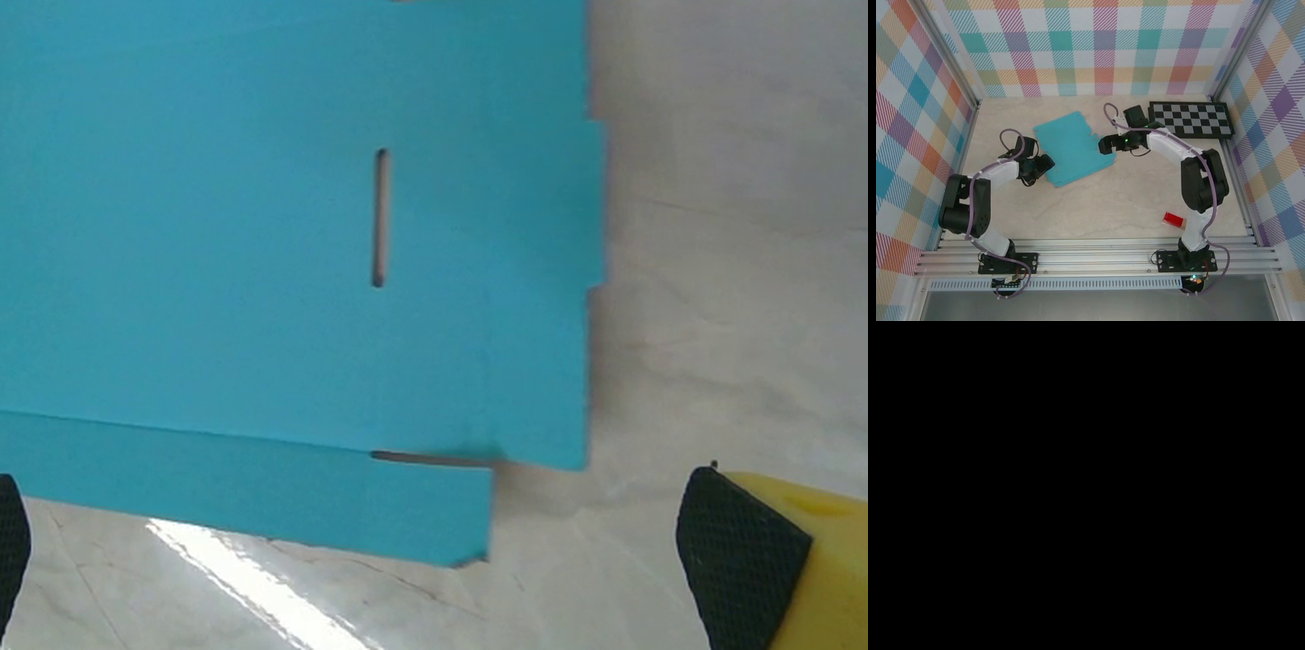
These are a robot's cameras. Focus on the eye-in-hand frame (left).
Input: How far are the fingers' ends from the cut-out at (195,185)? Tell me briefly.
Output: From the fingertips, the distance to the cut-out at (195,185) comes to 148 mm.
